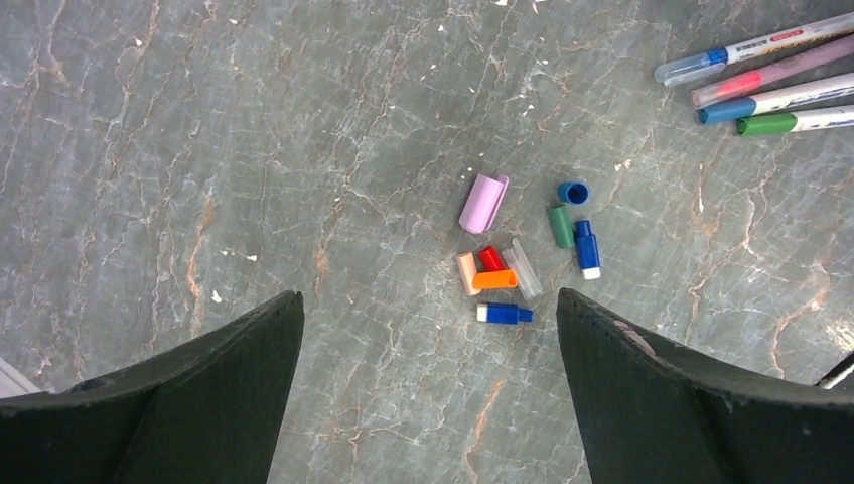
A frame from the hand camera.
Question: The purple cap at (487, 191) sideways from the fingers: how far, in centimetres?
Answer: 4.0 centimetres right or so.

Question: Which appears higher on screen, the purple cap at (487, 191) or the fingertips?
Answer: In the picture, the purple cap at (487, 191) appears higher than the fingertips.

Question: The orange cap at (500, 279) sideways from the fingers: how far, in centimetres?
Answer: 4.9 centimetres right or so.

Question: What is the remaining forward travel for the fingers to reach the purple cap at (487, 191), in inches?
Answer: Roughly 5.4 inches.

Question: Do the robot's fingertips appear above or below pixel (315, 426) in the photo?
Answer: The robot's fingertips appear above pixel (315, 426) in the photo.

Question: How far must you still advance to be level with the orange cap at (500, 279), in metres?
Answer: The orange cap at (500, 279): 0.093 metres.

